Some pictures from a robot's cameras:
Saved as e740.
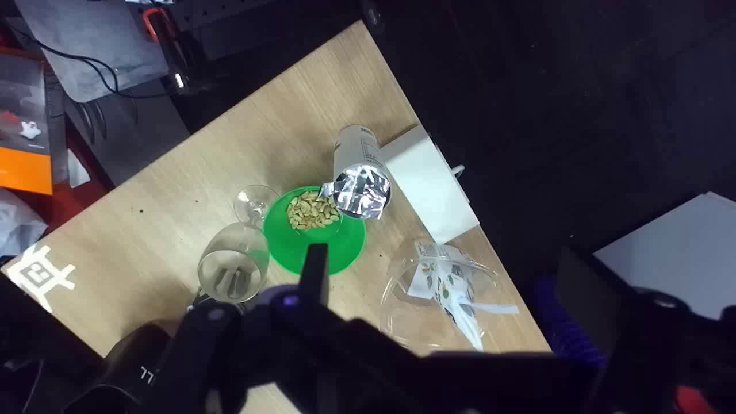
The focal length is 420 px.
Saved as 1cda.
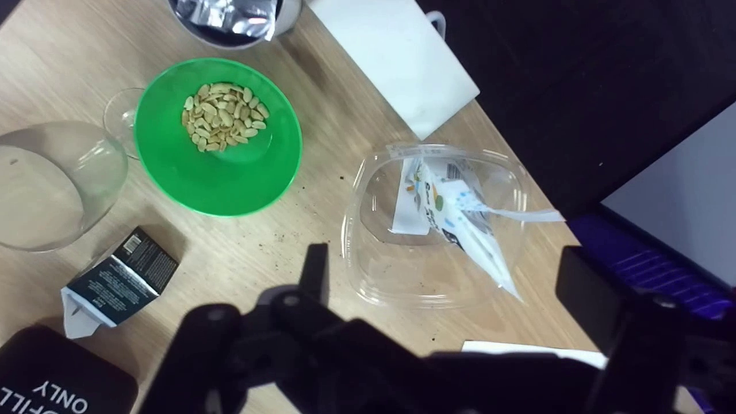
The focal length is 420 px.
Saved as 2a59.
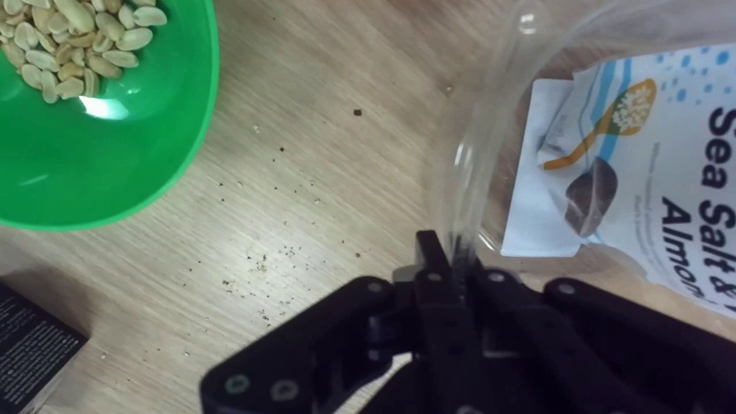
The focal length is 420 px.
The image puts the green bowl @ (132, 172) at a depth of 190 mm.
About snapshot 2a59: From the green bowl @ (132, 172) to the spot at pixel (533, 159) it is 193 mm.
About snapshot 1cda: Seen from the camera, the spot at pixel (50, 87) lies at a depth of 434 mm.
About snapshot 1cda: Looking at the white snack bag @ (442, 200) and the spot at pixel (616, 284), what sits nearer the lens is the spot at pixel (616, 284).
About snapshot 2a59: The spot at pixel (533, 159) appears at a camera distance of 217 mm.
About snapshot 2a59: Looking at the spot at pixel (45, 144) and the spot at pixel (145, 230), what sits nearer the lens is the spot at pixel (45, 144).
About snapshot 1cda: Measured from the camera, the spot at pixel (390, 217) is 511 mm away.
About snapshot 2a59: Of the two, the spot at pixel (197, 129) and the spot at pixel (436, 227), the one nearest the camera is the spot at pixel (197, 129).
